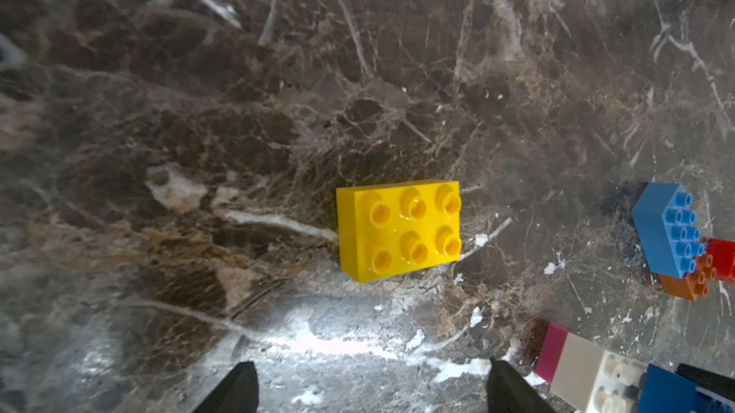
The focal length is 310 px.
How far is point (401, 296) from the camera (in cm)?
14.6
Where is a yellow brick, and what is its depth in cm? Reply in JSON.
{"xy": [400, 230], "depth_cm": 11.8}
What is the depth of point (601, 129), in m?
0.205
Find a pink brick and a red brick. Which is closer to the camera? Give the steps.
Pink brick: pixel (550, 353), depth: about 18.7 cm
Red brick: pixel (731, 261), depth: about 28.5 cm
Depths: 18.7 < 28.5
Closer to the camera: pink brick
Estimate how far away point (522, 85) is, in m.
0.169
